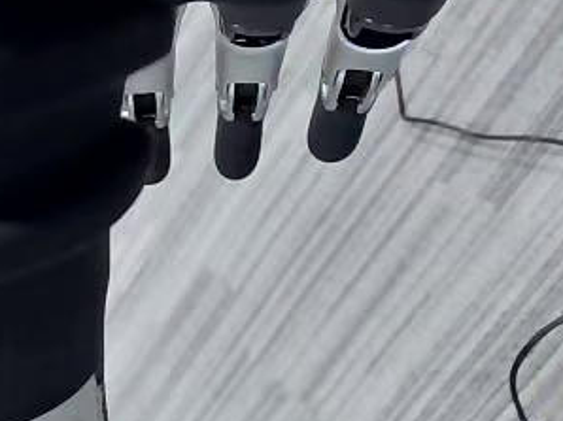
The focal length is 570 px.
**how far away is the point at (x=25, y=170) from the point at (x=539, y=304)
I need it in inches.**
28 inches

**Does the point at (x=57, y=257) or the point at (x=322, y=136) sit farther from the camera?**
the point at (x=322, y=136)

**Checking: how far is the point at (x=539, y=304) from my camera right now? I need it in inches.**
28 inches

**Give the depth of the point at (x=25, y=170) relative to the camera. I need it in inches.**
2 inches

**How much greater is the camera distance to the point at (x=133, y=314) than to the point at (x=518, y=87)? I need it in inches.**
9 inches

